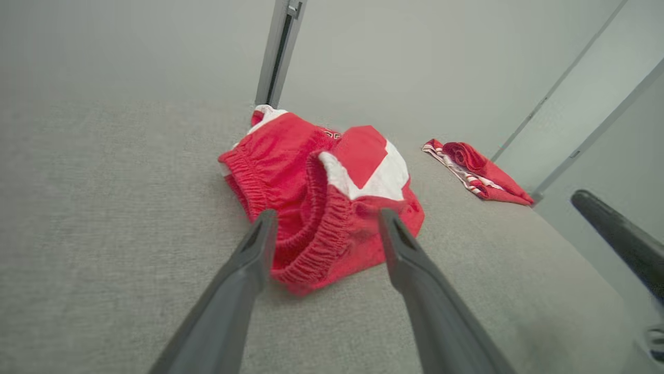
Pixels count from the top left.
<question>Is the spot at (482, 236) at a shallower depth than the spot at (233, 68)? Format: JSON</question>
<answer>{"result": true}</answer>
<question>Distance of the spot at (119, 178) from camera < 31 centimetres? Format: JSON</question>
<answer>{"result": true}</answer>
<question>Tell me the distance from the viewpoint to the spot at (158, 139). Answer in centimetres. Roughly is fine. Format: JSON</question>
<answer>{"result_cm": 24}</answer>
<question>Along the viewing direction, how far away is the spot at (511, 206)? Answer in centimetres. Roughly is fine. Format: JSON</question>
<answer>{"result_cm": 47}</answer>
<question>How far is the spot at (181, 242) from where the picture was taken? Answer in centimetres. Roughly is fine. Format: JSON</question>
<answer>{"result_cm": 17}</answer>
